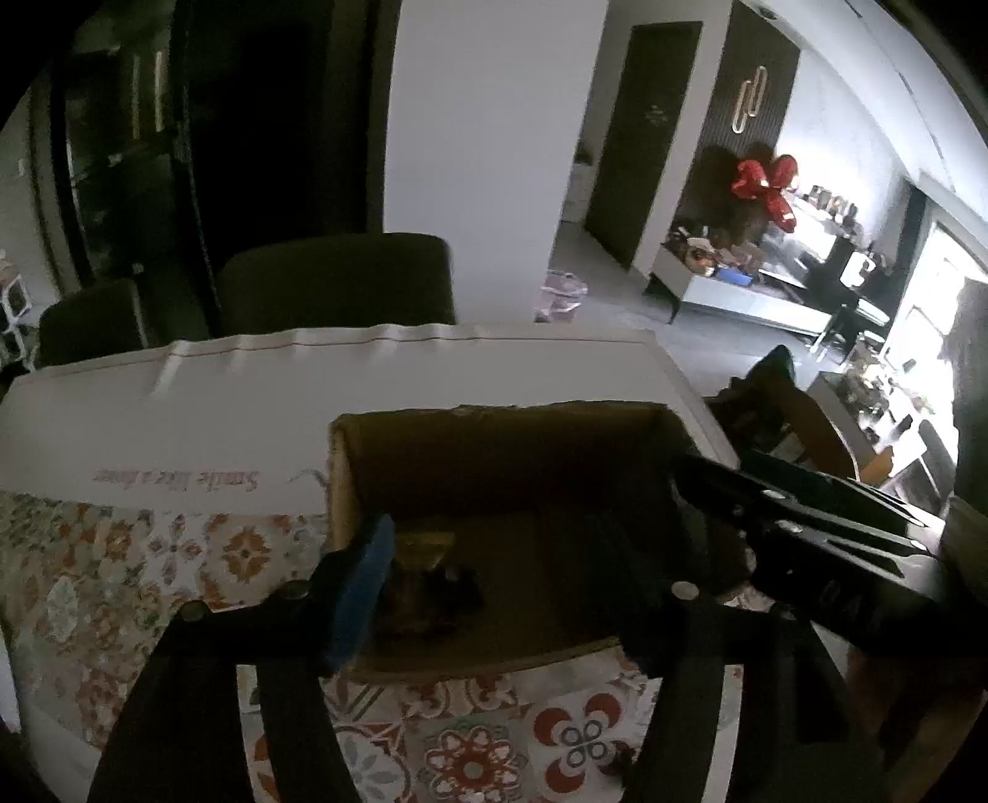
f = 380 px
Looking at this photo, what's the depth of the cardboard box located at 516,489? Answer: 30.0 cm
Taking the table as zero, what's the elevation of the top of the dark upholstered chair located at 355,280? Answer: 9.8 cm
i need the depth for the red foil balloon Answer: 157.7 cm
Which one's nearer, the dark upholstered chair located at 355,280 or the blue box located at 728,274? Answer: The dark upholstered chair
